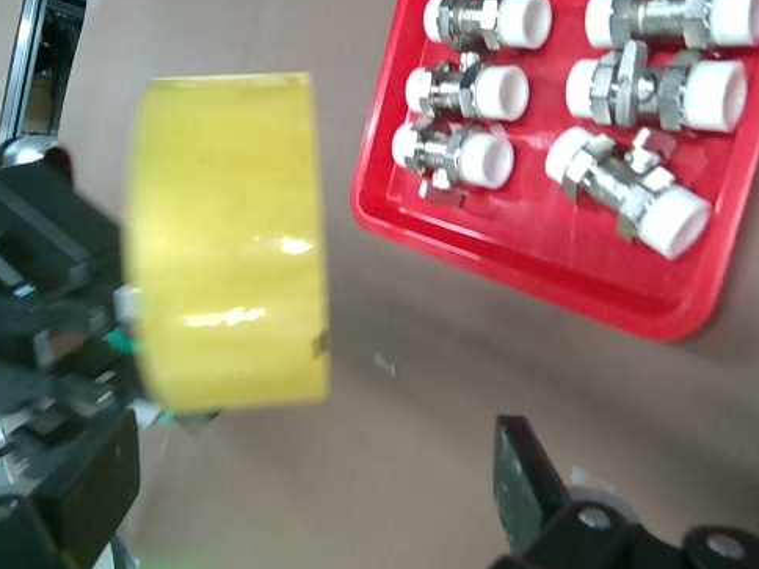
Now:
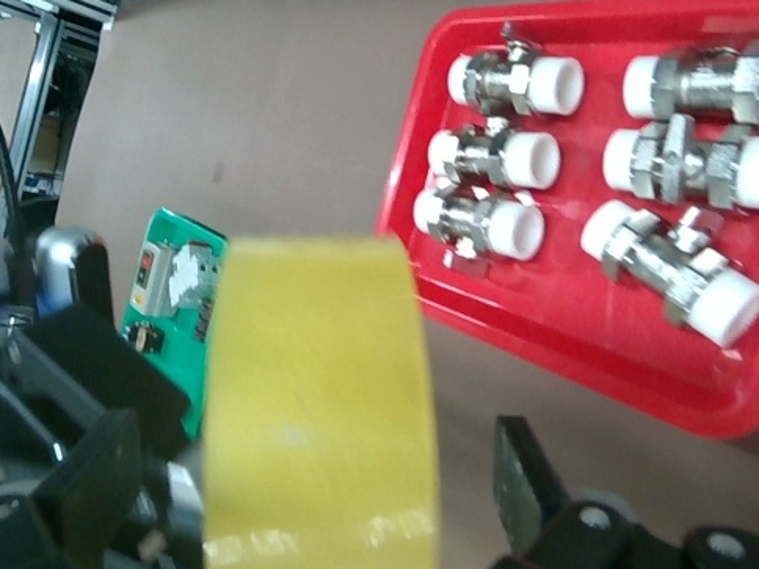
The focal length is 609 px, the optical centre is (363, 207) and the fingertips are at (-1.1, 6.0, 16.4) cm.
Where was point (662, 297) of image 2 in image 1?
[616, 214]
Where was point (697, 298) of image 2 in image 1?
[645, 213]
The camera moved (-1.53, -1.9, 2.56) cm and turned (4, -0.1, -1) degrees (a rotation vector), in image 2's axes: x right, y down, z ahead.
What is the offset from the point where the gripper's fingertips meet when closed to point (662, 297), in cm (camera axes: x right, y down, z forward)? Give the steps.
Match in image 1: (616, 214)
Lens distortion: small
Corrected for the turn = (616, 214) rotated by (-4, 0.1, 1) degrees = (618, 261)
Parallax in x = 618 − 662 = -44 px
Pixels from centre = 618 − 363 = 255 px
Depth = (focal length × move right − pixels from centre × move ahead) ÷ parallax = (609 × (-1.53) − 255 × 2.56) ÷ (-44) = (-931.77 − 652.8) ÷ (-44) = -1584.57 ÷ (-44) = 36.0 cm
Right of the camera ≈ 17.8 cm
Down from the camera ≈ 5.3 cm
Offset = (right, down, depth) − fingertips = (17.8, 5.3, 36.0) − (-1.1, 6.0, 16.4) = (18.9, -0.7, 19.6) cm
Would the fingertips close on that exact spot? no
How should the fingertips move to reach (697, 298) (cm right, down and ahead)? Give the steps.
Match in image 1: (645, 213)
Lens distortion: small
Corrected for the turn = (645, 213) rotated by (-4, 0.1, 1) degrees = (647, 261)
Parallax in x = 647 − 697 = -50 px
Pixels from centre = 647 − 363 = 284 px
Depth = (focal length × move right − pixels from centre × move ahead) ÷ parallax = (609 × (-1.53) − 284 × 2.56) ÷ (-50) = (-931.77 − 727.04) ÷ (-50) = -1658.81 ÷ (-50) = 33.2 cm
Right of the camera ≈ 18.4 cm
Down from the camera ≈ 5.0 cm
Offset = (right, down, depth) − fingertips = (18.4, 5.0, 33.2) − (-1.1, 6.0, 16.4) = (19.5, -1.0, 16.8) cm
Would the fingertips close on that exact spot? no
